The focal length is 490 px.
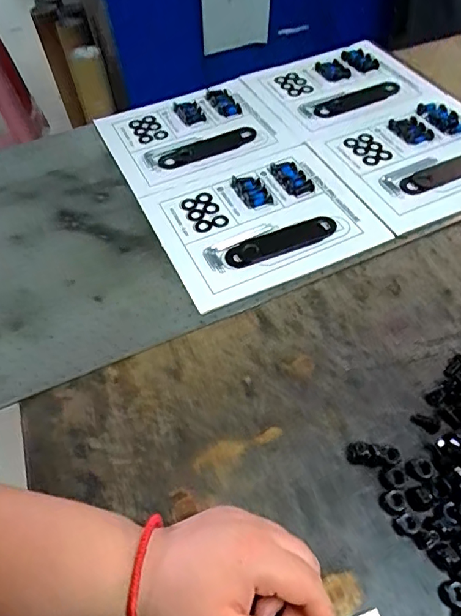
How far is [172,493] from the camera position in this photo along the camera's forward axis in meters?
0.377

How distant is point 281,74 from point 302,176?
251mm

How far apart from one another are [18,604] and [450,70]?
0.818 m

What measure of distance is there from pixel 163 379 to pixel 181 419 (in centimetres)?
4.2

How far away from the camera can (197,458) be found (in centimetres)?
39.6

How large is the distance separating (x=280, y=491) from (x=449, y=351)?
20.0 cm

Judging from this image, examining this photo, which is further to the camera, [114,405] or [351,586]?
[114,405]

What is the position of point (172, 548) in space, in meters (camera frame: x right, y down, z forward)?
(-0.036, 0.146, 0.299)

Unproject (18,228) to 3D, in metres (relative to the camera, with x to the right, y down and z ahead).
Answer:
(-0.242, -0.090, 0.557)

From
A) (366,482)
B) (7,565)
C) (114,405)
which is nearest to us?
(7,565)

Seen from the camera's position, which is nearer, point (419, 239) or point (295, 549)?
point (295, 549)

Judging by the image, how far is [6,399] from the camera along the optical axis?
427mm

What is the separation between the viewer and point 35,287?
503 mm

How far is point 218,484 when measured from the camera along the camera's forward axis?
381mm

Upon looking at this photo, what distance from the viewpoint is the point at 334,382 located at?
43.0cm

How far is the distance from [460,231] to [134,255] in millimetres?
353

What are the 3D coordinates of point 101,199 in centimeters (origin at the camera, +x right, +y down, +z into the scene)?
(-15.3, -12.8, 58.1)

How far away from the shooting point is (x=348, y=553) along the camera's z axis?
349mm

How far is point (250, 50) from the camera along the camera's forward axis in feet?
5.138

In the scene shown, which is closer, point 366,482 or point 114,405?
point 366,482

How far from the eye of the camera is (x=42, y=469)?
394 mm

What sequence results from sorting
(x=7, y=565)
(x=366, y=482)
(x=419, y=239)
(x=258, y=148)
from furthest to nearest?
(x=258, y=148), (x=419, y=239), (x=366, y=482), (x=7, y=565)

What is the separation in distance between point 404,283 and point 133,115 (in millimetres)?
426
